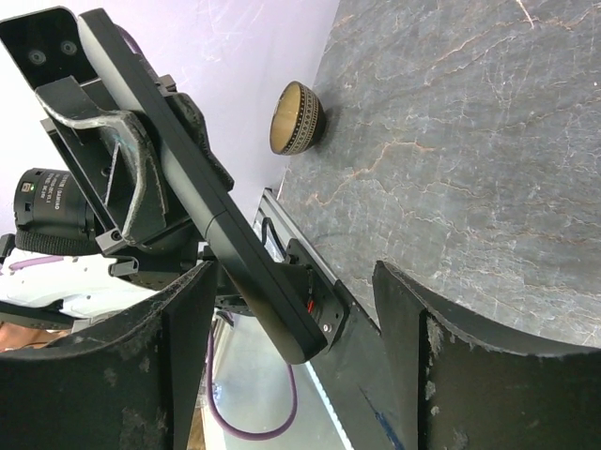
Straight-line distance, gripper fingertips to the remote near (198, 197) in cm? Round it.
Looks like 5 cm.
